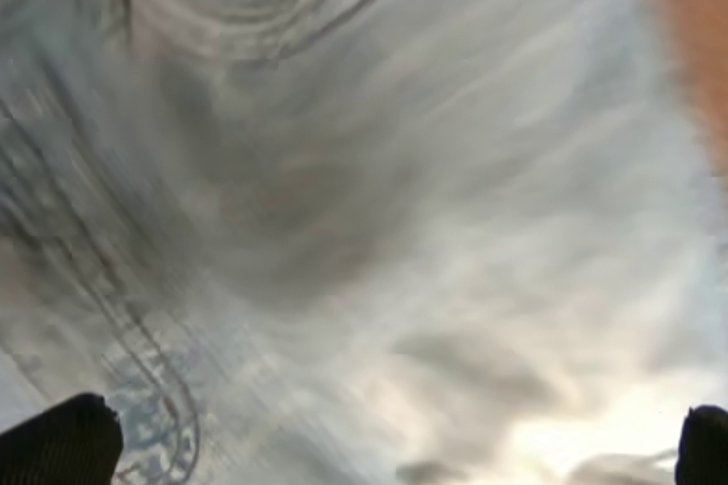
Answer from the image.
(1) To get my fingers lined up with the denim at (262, 131), which way and how far do I move sideways in m?
Solution: 0.036 meters left.
(2) Looking at the wrist camera feed, what's the up/down separation between the denim at (262, 131) and the gripper's pointing line in m?
Solution: 0.022 meters up.
(3) What's the remaining forward stroke to the denim at (262, 131) in m?
Solution: 0.083 meters.
